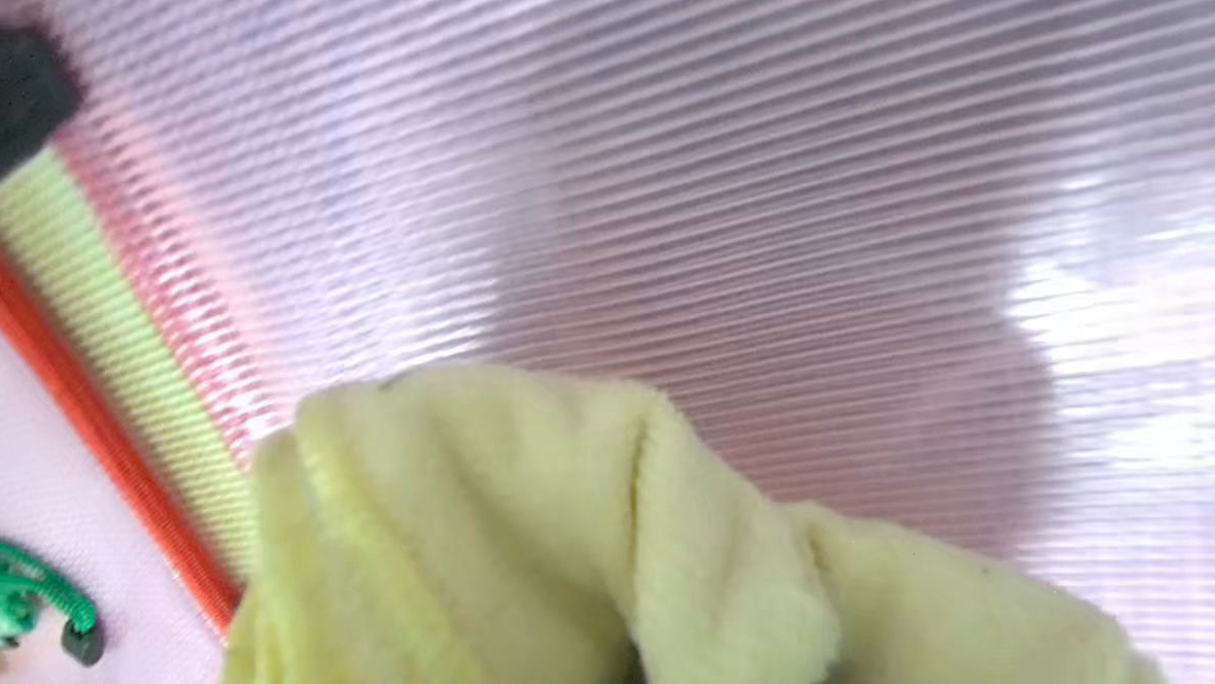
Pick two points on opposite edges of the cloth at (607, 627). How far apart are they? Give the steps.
Real size: about 11.2 cm
Edge pixels: (232, 627), (1117, 627)
Apparent size = 1117 - 232 = 885 px
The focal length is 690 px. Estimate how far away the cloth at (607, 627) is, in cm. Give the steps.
Distance from the camera = focal length * real size / apparent size = 690 * 11.2 / 885 = 8.7 cm
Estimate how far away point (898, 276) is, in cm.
11.1
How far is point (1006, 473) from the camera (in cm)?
12.1
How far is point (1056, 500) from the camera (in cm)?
12.1
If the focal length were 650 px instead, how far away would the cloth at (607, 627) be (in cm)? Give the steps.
Distance from the camera = focal length * real size / apparent size = 650 * 11.2 / 885 = 8.2 cm
